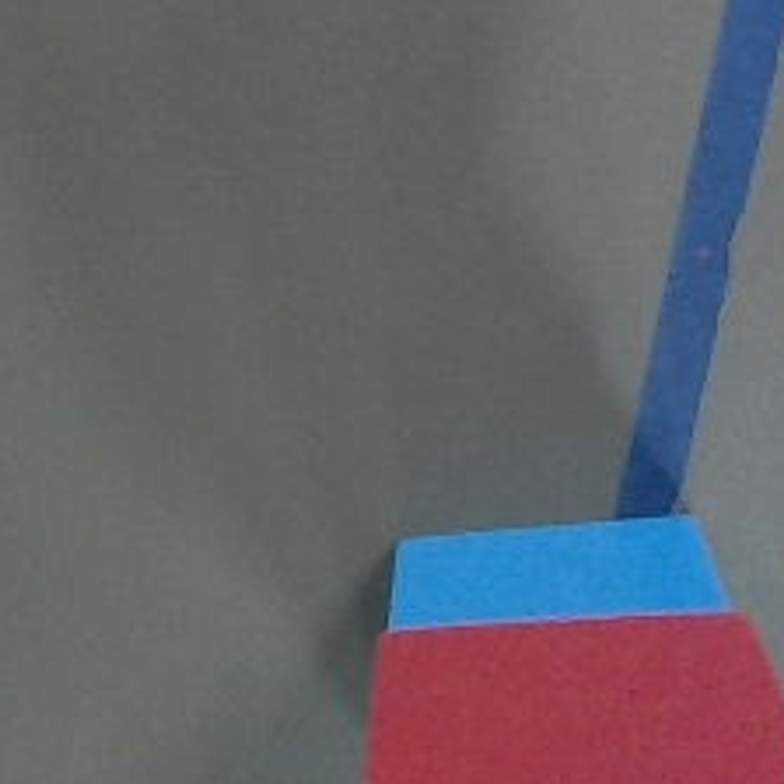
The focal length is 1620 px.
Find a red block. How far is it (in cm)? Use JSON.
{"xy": [551, 757], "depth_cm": 18.1}
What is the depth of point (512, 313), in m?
0.26
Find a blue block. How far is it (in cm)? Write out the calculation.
Location: (582, 572)
Opposite edges: (398, 580), (712, 564)
Size in the image = √((712 - 398)² + (580 - 564)²) = 314 px
True size ≈ 4.7 cm
Distance from the camera = focal length × true size / size in the image = 1620 × 4.7 / 314 = 24.2 cm
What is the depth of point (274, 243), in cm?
25.4
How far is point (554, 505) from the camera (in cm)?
26.4
